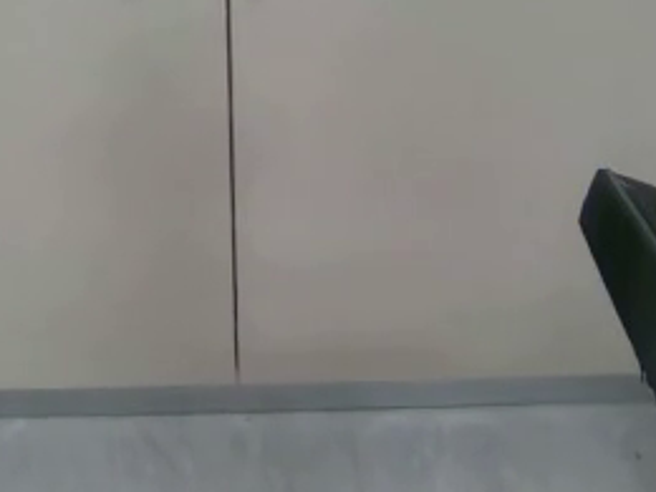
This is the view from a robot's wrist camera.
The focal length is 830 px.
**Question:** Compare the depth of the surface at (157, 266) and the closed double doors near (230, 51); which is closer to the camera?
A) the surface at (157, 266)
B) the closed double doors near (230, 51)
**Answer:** B) the closed double doors near (230, 51)

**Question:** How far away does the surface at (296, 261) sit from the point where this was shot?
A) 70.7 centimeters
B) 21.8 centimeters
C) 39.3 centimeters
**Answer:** A) 70.7 centimeters

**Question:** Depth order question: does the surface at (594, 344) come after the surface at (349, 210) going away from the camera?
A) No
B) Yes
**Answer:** B) Yes

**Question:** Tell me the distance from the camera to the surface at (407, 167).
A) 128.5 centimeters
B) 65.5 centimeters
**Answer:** B) 65.5 centimeters

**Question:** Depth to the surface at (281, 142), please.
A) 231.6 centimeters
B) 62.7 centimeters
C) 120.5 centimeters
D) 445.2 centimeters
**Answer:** B) 62.7 centimeters

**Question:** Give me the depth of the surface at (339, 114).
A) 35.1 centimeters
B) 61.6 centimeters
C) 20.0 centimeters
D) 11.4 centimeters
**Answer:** B) 61.6 centimeters

